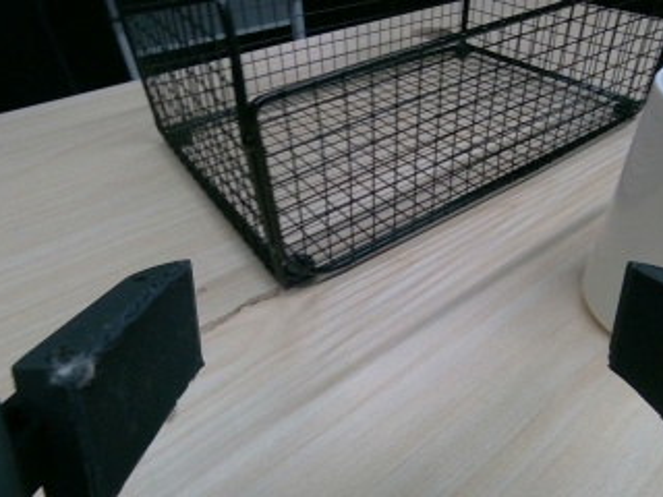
the spot at x=510, y=253 distance from viewpoint - 23.1 cm
the spot at x=81, y=71 ↔ the spot at x=657, y=117 distance - 195.9 cm
closer one (the spot at x=556, y=357, the spot at x=81, y=71) - the spot at x=556, y=357
lens-to-spot at x=9, y=357 distance - 20.4 cm
